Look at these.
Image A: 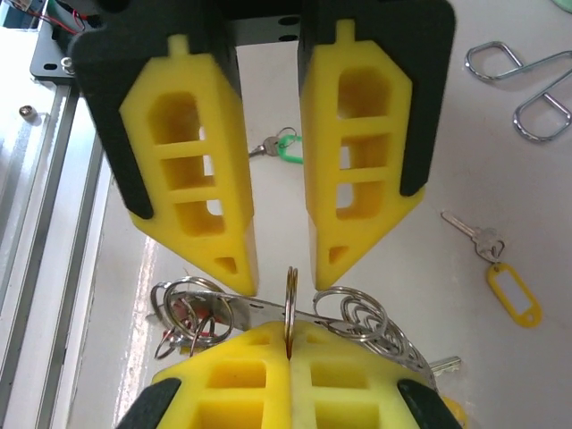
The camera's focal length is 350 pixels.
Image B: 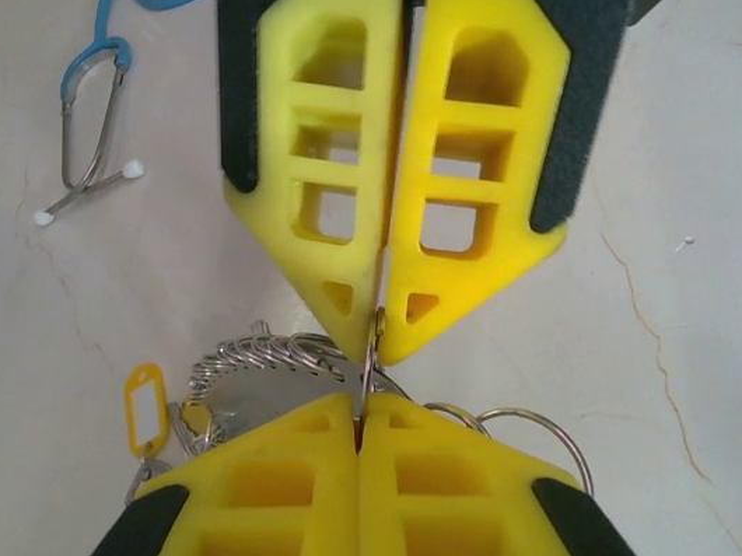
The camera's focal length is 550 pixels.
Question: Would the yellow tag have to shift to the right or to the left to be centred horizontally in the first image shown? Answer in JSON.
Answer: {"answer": "left"}

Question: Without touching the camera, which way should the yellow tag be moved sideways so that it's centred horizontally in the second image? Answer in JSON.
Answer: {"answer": "right"}

